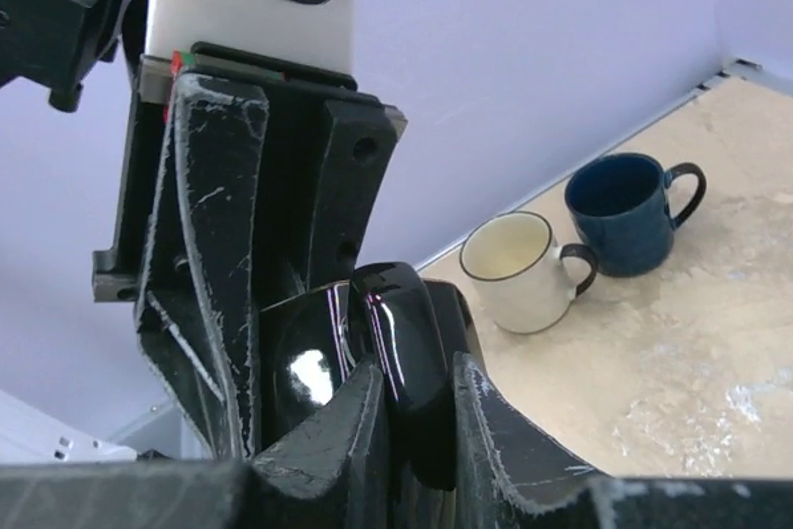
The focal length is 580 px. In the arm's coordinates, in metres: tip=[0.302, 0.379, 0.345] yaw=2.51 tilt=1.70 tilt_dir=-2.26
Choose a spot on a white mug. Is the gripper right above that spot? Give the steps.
White mug: at (505, 250)
Where the gripper would land: (420, 397)
Error right in the picture ≈ -0.014 m, after correcting for the viewing angle (in raw pixels, the point is right of the landing spot)
Error up in the picture ≈ 0.368 m
Picture right, in the arm's axes = (cos(yaw), sin(yaw)) = (cos(2.51), sin(2.51)) = (-0.807, 0.590)
Picture up, in the arm's axes = (-sin(yaw), cos(yaw)) = (-0.590, -0.807)
Move = error right × picture right + error up × picture up = -0.014 × (-0.807, 0.590) + 0.368 × (-0.590, -0.807) = (-0.206, -0.305) m
Target = tip + move = (0.302, 0.379) + (-0.206, -0.305) = (0.096, 0.074) m
Distance to move = √((-0.206)² + (-0.305)²) = 0.368 m
Lined up (within 0.02 m)? 0.368 ≥ 0.02, so no
